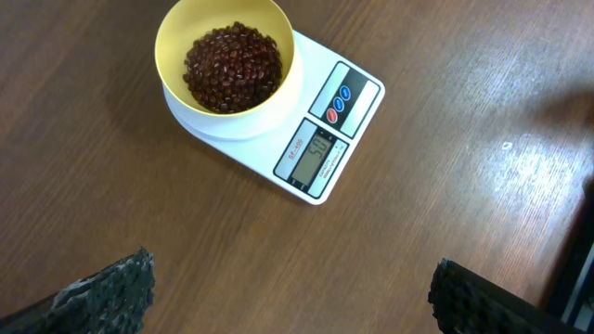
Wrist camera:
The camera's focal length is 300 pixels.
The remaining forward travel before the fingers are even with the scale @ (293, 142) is 22 cm.
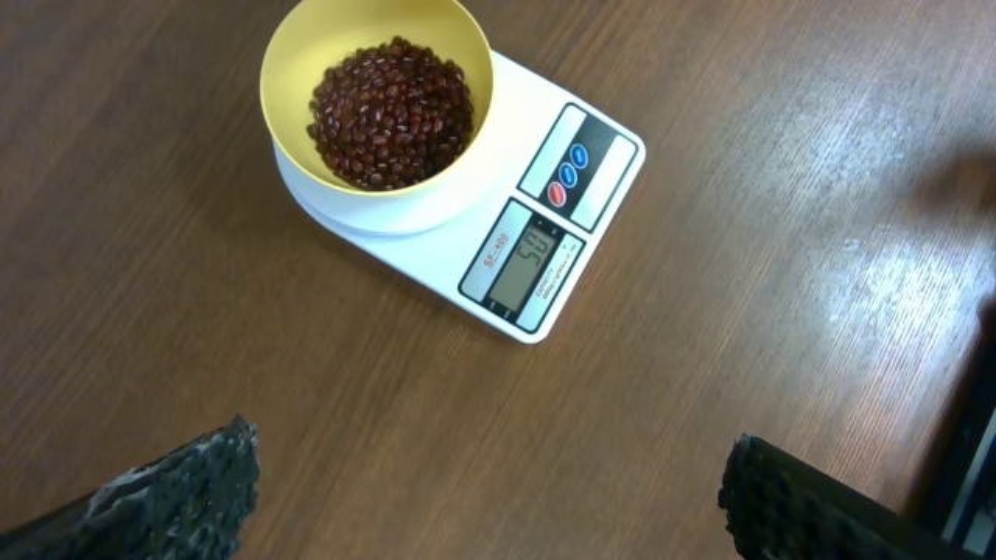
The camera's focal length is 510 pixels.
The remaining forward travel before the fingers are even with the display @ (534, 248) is 22 cm.
